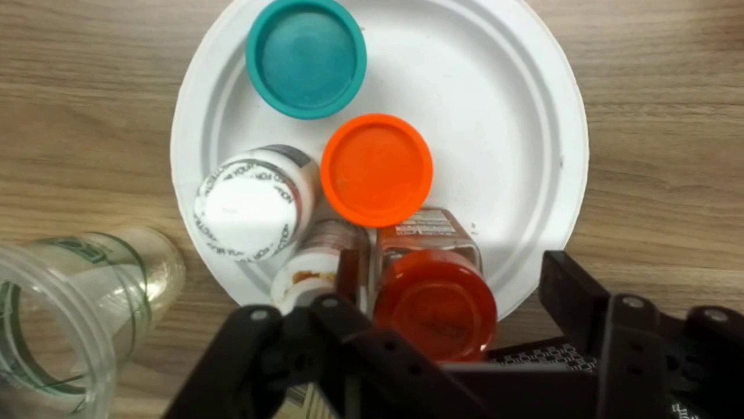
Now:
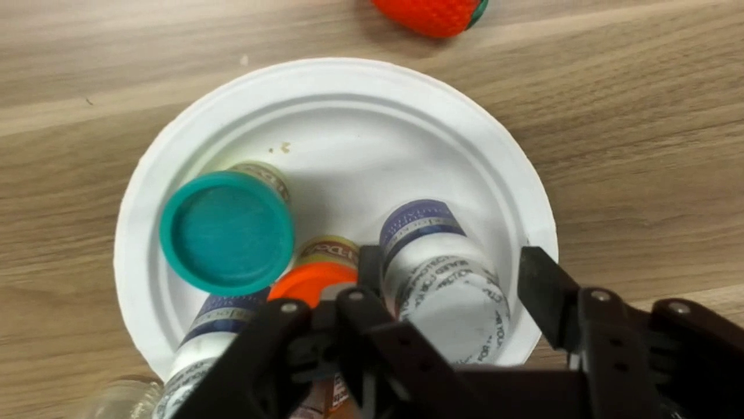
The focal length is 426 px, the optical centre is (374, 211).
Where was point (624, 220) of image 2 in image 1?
[647, 178]
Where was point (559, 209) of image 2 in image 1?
[590, 153]
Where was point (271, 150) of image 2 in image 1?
hidden
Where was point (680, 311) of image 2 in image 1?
on the gripper
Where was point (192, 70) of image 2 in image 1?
out of view
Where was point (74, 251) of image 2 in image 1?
[137, 86]
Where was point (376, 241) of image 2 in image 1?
hidden
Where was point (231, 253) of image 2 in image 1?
[302, 80]
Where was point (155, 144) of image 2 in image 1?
out of view
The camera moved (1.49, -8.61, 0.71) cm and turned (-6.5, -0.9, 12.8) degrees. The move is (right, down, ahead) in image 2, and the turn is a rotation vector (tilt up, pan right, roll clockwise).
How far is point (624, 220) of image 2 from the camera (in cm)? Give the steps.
Same point in image 1: (647, 178)
Lens distortion: small
Without the rotation = (647, 178) rotated by (6.5, 0.9, -12.8) degrees = (643, 66)
Shift in y = 66 - 220 = -154 px
Pixels from centre = 66 - 211 = -145 px
Depth = (focal length * move down - pixels from centre * move ahead) / shift = (426 * (-8.61) - (-145) * 0.71) / (-154) = (-3667.86 - (-102.95)) / (-154) = -3564.91 / (-154) = 23.1 cm
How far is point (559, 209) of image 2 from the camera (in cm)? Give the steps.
Same point in image 1: (590, 153)
Lens distortion: small
Without the rotation = (590, 153) rotated by (6.5, 0.9, -12.8) degrees = (580, 53)
Shift in y = 53 - 209 = -156 px
Pixels from centre = 53 - 211 = -158 px
Depth = (focal length * move down - pixels from centre * move ahead) / shift = (426 * (-8.61) - (-158) * 0.71) / (-156) = (-3667.86 - (-112.18)) / (-156) = -3555.68 / (-156) = 22.8 cm
